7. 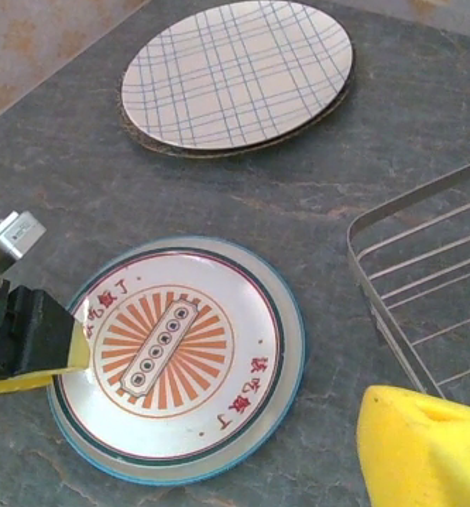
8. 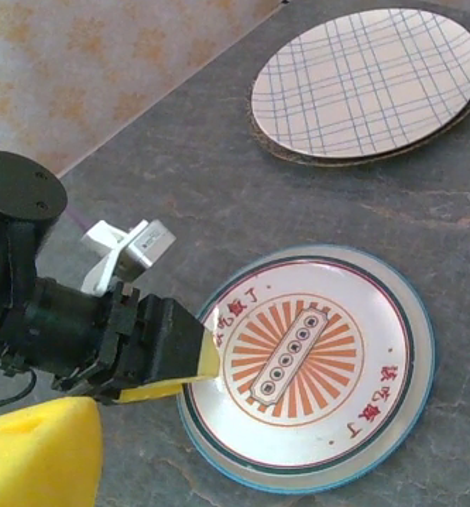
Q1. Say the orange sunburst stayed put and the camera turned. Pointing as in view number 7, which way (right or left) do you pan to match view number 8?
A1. left

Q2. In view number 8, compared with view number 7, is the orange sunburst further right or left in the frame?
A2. right

